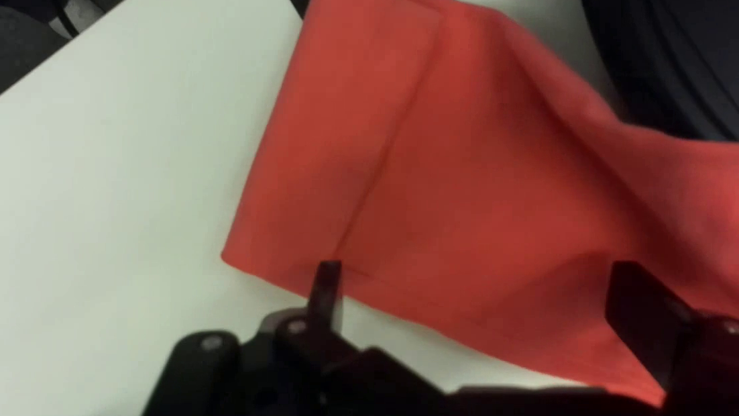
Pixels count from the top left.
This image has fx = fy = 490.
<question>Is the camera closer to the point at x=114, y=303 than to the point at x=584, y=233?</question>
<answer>No.</answer>
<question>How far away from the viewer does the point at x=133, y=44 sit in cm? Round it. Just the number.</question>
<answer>19</answer>
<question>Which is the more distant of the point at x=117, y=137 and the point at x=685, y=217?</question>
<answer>point at x=117, y=137</answer>
